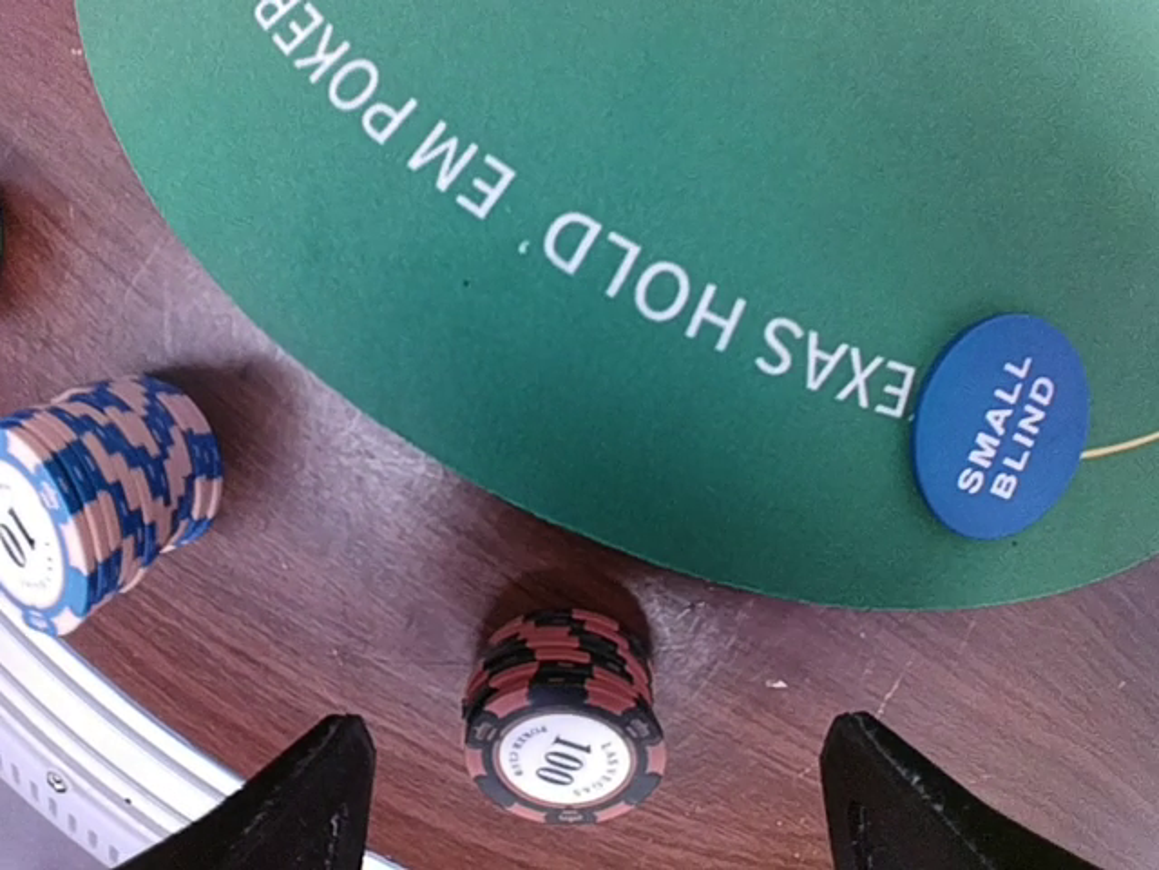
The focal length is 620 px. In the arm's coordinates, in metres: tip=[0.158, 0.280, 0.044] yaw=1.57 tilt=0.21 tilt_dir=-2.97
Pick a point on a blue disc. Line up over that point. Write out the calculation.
Blue disc: pixel (1004, 403)
Spot straight below the gripper: (599, 726)
Gap right in the picture ≈ 0.084 m
Gap up in the picture ≈ 0.054 m
Picture right, in the arm's axes = (cos(yaw), sin(yaw)) = (cos(1.57), sin(1.57)) = (0.001, 1.000)
Picture up, in the arm's axes = (-sin(yaw), cos(yaw)) = (-1.000, 0.001)
Move = gap right × picture right + gap up × picture up = 0.084 × (0.001, 1.000) + 0.054 × (-1.000, 0.001) = (-0.054, 0.084) m
Target = tip + move = (0.158, 0.280) + (-0.054, 0.084) = (0.104, 0.364) m
Length of the move = √((-0.054)² + 0.084²) = 0.100 m
Already lined up (within 0.02 m)? 0.100 ≥ 0.02, so no
